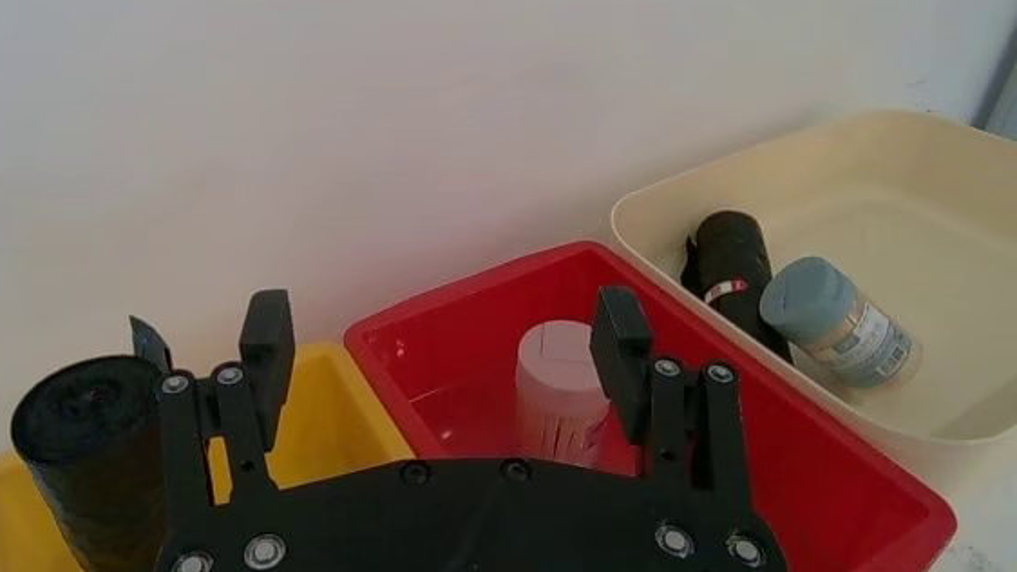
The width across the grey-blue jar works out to 52 mm.
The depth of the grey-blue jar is 436 mm.
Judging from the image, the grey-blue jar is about 104 mm long.
